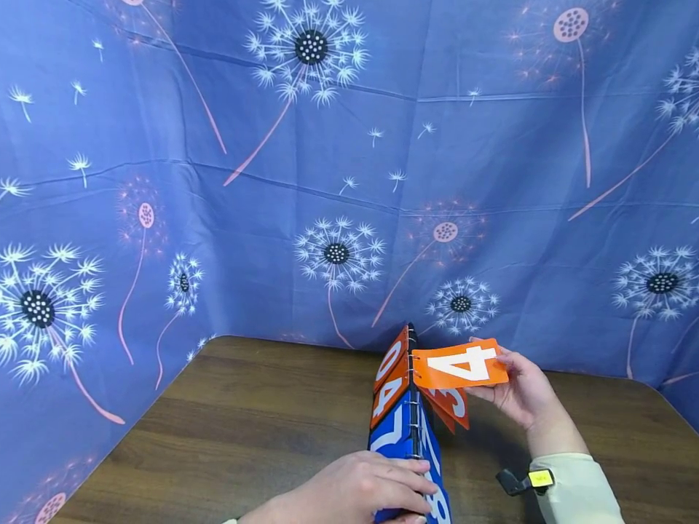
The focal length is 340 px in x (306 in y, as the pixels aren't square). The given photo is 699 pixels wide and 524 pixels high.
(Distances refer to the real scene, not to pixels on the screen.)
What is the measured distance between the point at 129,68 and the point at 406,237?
0.522 m

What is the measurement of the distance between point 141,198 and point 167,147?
139mm

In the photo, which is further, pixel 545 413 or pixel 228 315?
pixel 228 315

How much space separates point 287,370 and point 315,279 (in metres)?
0.234

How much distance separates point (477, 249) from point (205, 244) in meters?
0.546

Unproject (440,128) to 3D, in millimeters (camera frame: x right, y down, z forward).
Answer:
(146, -237, 538)

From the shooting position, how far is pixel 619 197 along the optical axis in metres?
0.595

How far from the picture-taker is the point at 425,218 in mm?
604

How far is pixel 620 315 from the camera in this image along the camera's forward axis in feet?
2.279

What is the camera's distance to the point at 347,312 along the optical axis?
72.4cm

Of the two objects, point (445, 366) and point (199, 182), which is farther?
point (199, 182)

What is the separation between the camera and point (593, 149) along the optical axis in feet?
1.802

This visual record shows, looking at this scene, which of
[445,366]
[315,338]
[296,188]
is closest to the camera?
[445,366]

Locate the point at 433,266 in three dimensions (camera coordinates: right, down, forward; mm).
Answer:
(161, 9, 647)

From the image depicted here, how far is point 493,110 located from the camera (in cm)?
51.8

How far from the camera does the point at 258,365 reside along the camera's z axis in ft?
2.459

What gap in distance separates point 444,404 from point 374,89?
566 millimetres

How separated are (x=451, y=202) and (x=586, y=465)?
440 millimetres

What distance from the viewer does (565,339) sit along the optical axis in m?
0.723

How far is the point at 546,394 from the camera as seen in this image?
0.453 metres

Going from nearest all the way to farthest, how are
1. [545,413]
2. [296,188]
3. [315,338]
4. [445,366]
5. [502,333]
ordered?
[545,413] → [445,366] → [296,188] → [502,333] → [315,338]

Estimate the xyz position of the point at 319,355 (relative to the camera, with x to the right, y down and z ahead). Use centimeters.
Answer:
(-7.2, 24.9, 81.2)

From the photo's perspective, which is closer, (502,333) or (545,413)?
(545,413)
